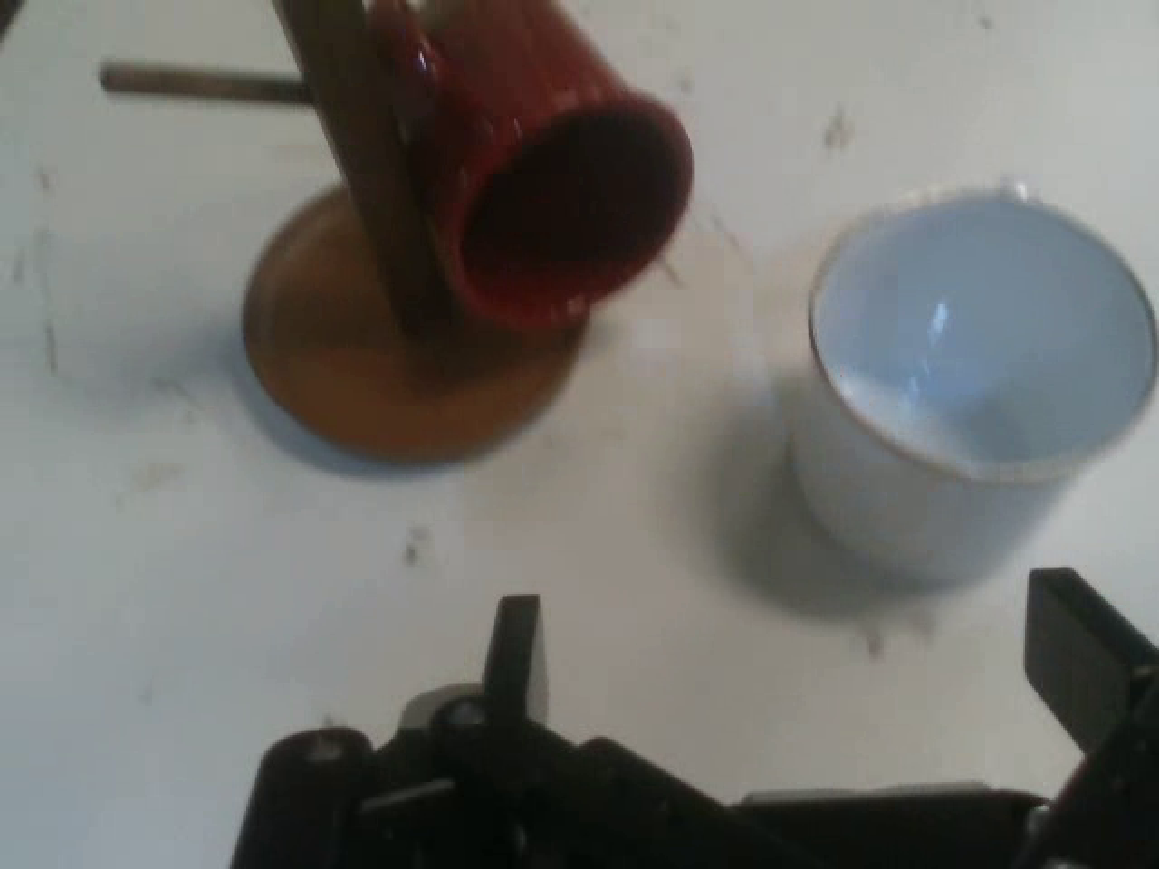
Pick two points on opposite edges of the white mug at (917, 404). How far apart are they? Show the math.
Physical size ≈ 13.7 cm
Edge pixels: (813, 513), (1086, 228)
Size in pixels = sqrt((1086 - 813)^2 + (513 - 228)^2) = 395 px
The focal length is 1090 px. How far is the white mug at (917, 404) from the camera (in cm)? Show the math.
Depth = focal length * physical size / size in pixels = 1090 * 13.7 / 395 = 37.8 cm
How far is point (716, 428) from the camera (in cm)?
44.3
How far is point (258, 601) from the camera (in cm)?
41.7
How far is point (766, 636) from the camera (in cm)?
40.0
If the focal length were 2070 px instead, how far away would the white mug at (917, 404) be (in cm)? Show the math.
Depth = focal length * physical size / size in pixels = 2070 * 13.7 / 395 = 71.8 cm
